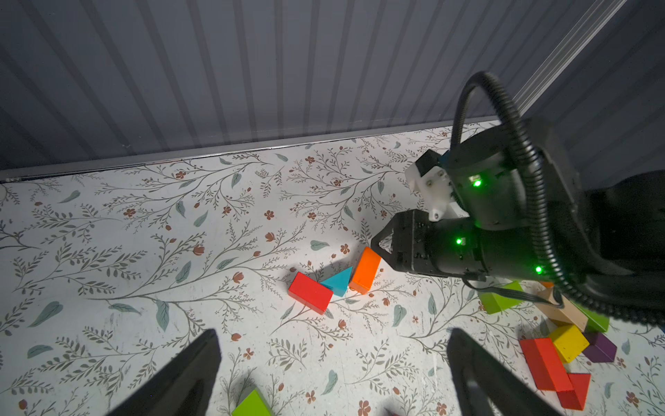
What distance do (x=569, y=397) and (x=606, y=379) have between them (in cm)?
10.3

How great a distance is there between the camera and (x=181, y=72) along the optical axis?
0.363 metres

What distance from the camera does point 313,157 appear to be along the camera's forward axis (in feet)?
1.612

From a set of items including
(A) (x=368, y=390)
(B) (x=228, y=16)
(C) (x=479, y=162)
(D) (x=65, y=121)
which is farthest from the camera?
(D) (x=65, y=121)

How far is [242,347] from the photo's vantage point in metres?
0.303

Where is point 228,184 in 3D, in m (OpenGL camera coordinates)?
(-0.189, 0.038, -0.423)

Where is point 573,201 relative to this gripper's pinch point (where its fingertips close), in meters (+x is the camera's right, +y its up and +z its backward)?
(0.150, 0.054, -0.050)

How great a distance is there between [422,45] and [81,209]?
0.650 m

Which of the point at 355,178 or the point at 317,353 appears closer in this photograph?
the point at 317,353

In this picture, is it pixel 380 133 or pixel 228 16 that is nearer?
pixel 228 16

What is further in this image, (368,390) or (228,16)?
(228,16)

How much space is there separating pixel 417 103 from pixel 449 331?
19.05 inches

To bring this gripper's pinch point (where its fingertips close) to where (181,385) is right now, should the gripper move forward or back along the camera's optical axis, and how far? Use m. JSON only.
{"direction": "back", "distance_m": 0.024}

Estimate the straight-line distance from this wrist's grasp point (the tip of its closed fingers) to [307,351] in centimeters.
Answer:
25.5

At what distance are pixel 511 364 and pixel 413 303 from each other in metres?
0.161

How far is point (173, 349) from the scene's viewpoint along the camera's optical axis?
0.948 ft

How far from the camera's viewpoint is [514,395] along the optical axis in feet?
0.205

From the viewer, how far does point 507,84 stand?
2.117 feet

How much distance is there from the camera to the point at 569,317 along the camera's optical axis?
37.0cm

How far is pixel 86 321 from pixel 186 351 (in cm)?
34.1

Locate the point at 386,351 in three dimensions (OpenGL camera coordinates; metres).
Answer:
(0.077, -0.189, -0.328)

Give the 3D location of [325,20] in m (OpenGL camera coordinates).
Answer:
(-0.012, 0.280, -0.372)

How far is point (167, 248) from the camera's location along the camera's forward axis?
349 mm

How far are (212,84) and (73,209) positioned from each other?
27.7 centimetres

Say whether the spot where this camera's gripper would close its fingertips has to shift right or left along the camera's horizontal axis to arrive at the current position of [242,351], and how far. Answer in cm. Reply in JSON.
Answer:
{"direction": "left", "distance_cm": 11.6}

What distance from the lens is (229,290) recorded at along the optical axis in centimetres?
33.4

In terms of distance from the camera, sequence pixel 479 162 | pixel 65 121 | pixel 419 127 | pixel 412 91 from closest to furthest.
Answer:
pixel 479 162 → pixel 65 121 → pixel 412 91 → pixel 419 127
